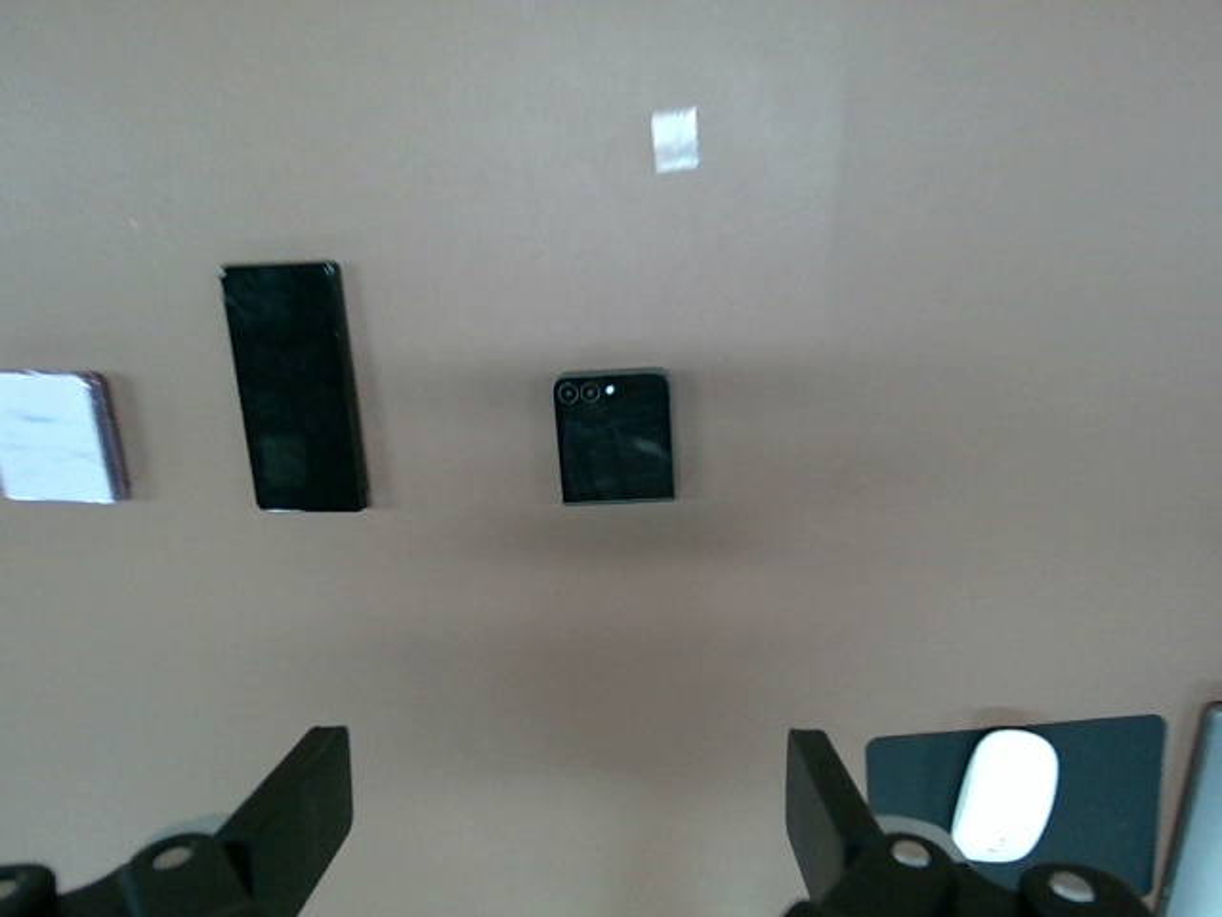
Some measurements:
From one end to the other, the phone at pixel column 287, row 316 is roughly 157 millimetres.
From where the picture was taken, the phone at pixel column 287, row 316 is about 452 millimetres away.
